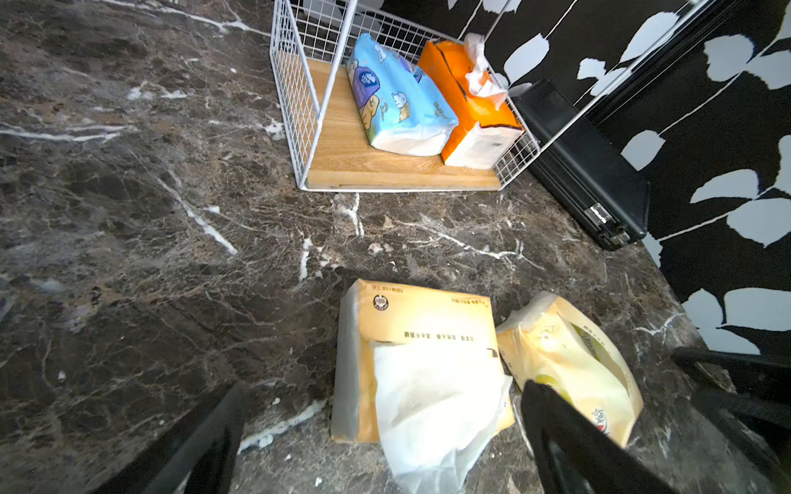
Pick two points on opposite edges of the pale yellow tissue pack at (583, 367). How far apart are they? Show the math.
Actual size ≈ 14.3 cm
Edges: (504, 322), (642, 401)
Size in the image = √((642 - 504)² + (401 - 322)²) = 159 px
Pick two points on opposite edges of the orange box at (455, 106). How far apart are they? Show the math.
Actual size ≈ 17.3 cm
Edges: (419, 58), (497, 162)
Size in the image = √((497 - 419)² + (162 - 58)²) = 130 px
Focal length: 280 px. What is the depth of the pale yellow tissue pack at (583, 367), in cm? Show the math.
Depth = focal length · actual size / size in the image = 280 · 14.3 / 159 = 25.2 cm
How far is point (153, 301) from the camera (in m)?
0.185
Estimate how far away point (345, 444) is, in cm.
19.3
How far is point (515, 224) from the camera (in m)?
0.402
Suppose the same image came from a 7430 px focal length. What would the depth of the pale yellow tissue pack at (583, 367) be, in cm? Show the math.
Depth = focal length · actual size / size in the image = 7430 · 14.3 / 159 = 668.2 cm
